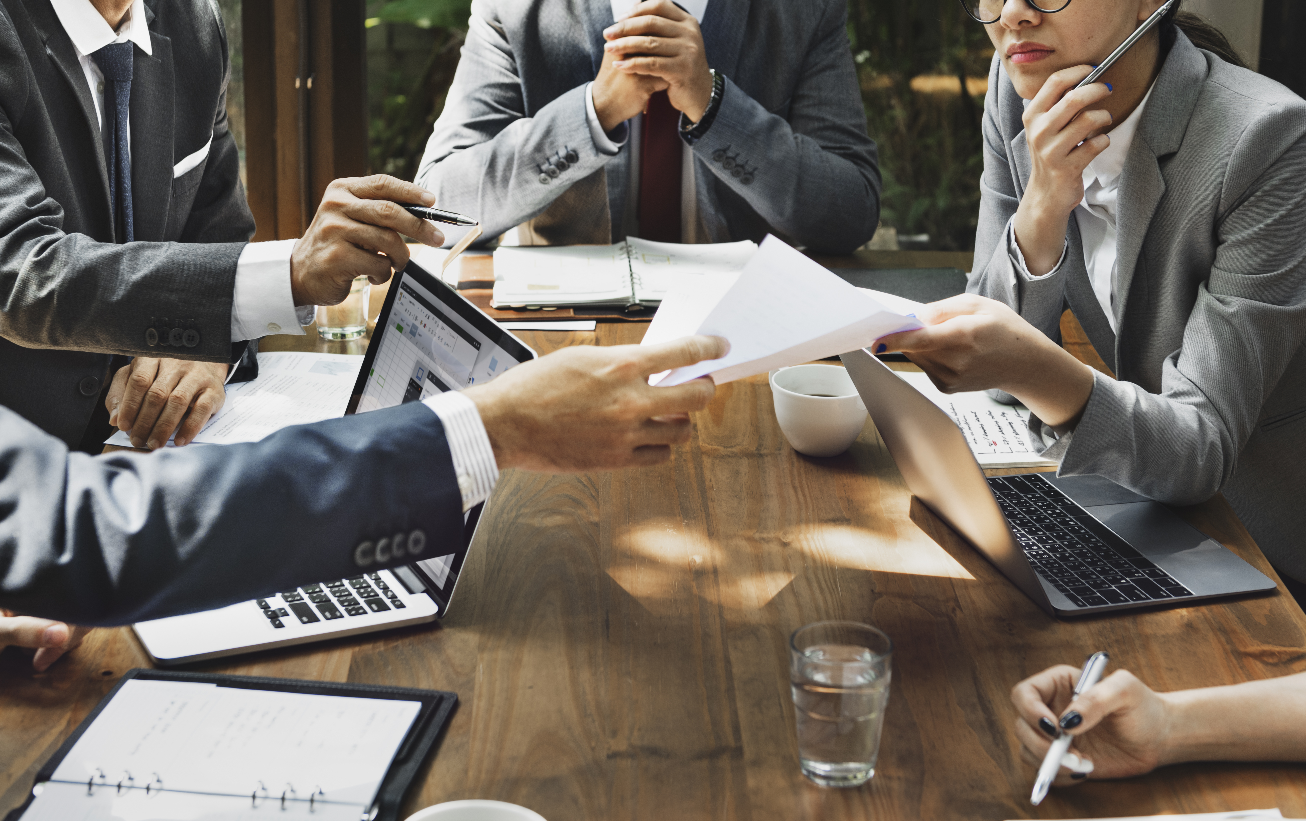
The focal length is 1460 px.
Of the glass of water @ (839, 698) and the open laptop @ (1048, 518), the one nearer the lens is the glass of water.
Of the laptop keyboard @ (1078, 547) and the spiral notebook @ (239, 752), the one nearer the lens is the spiral notebook.
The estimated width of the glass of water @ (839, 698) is 2.5 in.
